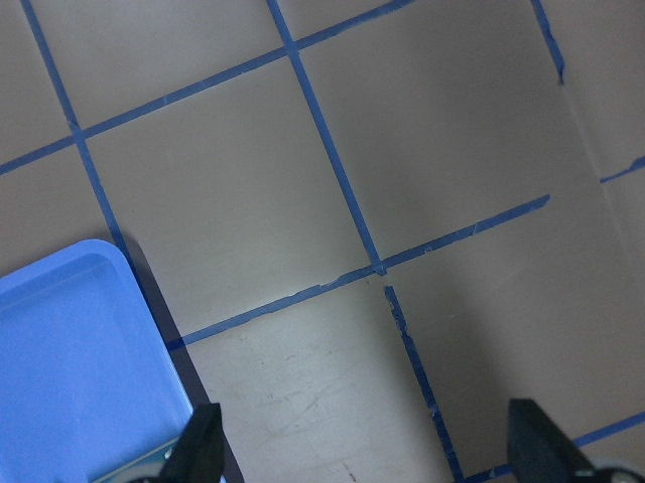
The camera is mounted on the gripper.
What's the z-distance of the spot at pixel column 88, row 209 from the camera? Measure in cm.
Around 49 centimeters.

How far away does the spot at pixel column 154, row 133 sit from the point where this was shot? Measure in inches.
Around 19 inches.

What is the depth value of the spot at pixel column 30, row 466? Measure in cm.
Around 49 centimeters.

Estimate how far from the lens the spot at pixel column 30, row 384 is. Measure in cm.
Around 49 centimeters.

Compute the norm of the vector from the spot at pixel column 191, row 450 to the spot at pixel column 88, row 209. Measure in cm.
Around 44 centimeters.

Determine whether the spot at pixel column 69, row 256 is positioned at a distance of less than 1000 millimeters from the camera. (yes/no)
Yes.

